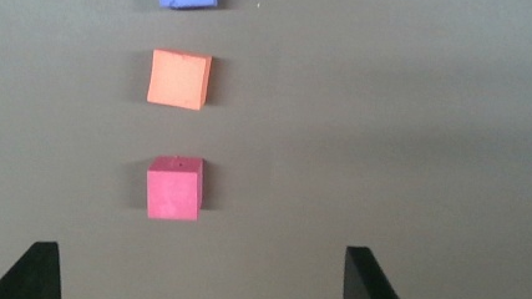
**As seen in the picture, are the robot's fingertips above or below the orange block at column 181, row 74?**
Below

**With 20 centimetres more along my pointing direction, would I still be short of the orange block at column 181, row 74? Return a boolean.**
True

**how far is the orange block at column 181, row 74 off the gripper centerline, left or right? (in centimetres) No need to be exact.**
left 5

